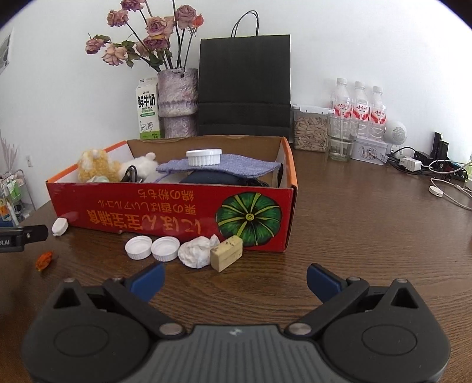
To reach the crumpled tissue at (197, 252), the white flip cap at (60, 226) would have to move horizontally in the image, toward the right.
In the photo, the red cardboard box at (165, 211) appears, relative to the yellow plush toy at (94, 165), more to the right.
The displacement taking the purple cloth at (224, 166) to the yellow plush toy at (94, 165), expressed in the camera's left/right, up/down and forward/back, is 184 mm left, 15 mm up and 15 mm forward.
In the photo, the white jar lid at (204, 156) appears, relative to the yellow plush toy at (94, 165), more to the right.
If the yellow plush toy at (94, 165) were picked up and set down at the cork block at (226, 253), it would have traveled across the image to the right.
